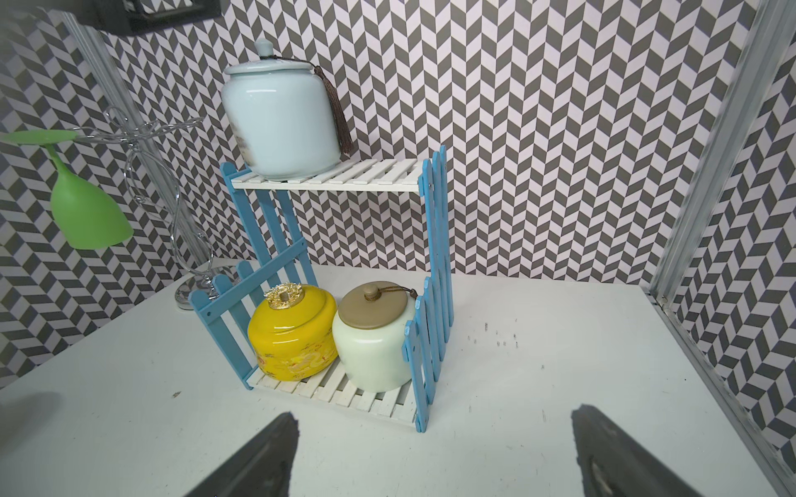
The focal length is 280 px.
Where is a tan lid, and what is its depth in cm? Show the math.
Pixel: (369, 307)
Endpoints: (338, 314), (407, 296)
Apparent size = sqrt((407 - 338)**2 + (314 - 296)**2) = 71 px
Physical size ~ 9.7 cm
Distance from the camera = focal length * physical size / apparent size = 280 * 9.7 / 71 = 38.3 cm
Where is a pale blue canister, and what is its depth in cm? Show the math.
Pixel: (275, 100)
Endpoints: (233, 131), (330, 106)
Apparent size = sqrt((330 - 233)**2 + (131 - 106)**2) = 100 px
Physical size ~ 11.4 cm
Distance from the camera = focal length * physical size / apparent size = 280 * 11.4 / 100 = 31.9 cm
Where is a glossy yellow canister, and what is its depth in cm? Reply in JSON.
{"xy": [291, 338], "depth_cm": 38.1}
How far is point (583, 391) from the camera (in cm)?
39.8
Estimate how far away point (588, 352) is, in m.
0.45
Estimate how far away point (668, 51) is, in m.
0.41
